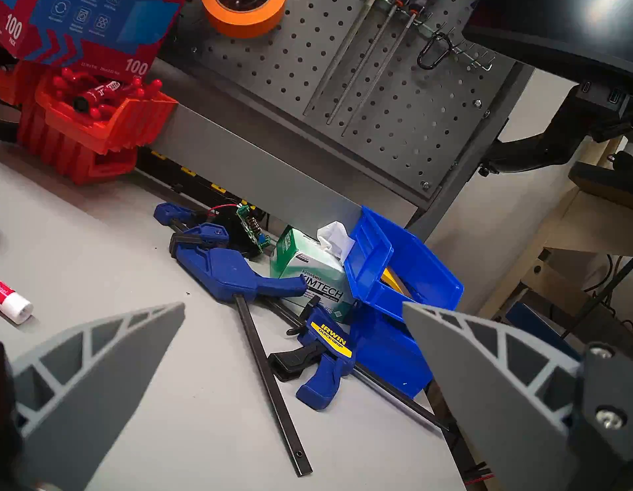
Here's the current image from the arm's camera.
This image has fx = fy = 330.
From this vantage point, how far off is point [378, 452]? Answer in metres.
Somewhere near 0.299 m.

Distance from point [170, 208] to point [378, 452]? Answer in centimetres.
It comes to 40.6 cm.

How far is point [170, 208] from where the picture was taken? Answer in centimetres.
Close to 45.8 cm.

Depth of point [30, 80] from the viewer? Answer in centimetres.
Estimated at 29.1 cm.

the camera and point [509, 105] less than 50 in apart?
yes

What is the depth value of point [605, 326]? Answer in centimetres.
Somewhere near 60.2 cm.

